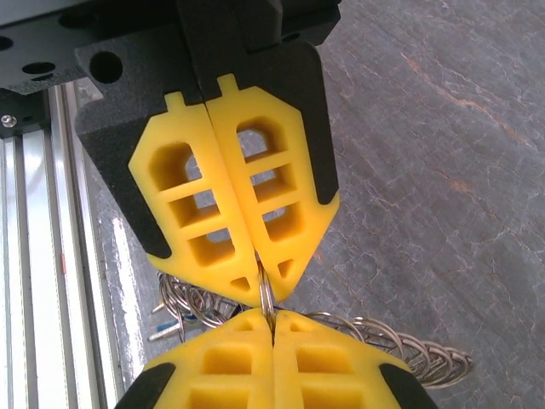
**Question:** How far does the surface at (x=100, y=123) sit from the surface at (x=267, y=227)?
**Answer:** 5.0 centimeters or so.

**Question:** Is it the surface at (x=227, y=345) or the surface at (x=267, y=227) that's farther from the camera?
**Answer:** The surface at (x=267, y=227) sits farther back.

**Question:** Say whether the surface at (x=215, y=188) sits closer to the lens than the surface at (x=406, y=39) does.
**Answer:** yes

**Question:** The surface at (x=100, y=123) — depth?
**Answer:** I'd say 7.1 centimeters.

